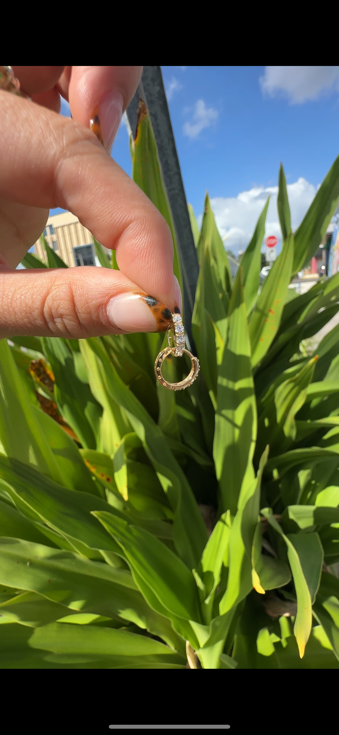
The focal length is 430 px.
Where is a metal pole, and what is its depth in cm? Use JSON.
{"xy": [170, 178], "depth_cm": 90.3}
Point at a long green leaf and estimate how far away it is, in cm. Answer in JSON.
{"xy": [235, 408], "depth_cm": 73.2}
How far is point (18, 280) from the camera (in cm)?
40.0
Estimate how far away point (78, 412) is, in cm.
89.1
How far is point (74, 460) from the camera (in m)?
0.744
